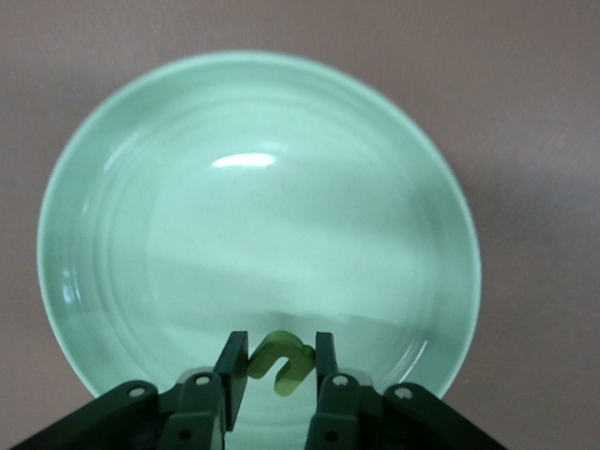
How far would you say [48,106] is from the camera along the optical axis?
179 mm

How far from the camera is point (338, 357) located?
189 mm

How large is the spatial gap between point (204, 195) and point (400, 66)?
108 millimetres

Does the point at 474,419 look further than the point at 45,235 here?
Yes

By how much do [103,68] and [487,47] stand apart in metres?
0.18

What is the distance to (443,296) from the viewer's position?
0.17 m

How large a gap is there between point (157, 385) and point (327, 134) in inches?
6.36

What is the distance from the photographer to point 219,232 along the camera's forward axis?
181mm

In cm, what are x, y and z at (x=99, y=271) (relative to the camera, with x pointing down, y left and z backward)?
(2.2, 10.5, -18.6)

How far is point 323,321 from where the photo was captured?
0.609 ft

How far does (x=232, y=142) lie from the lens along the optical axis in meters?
0.17

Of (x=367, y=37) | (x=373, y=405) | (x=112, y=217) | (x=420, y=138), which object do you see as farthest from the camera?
(x=112, y=217)

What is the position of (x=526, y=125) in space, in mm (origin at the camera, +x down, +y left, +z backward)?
(-46, -100, -161)

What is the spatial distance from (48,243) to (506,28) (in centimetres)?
22.5

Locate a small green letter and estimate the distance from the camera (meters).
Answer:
[281, 343], 0.150 meters

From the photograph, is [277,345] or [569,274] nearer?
[277,345]

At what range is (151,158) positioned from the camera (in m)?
0.17

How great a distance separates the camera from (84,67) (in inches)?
6.81
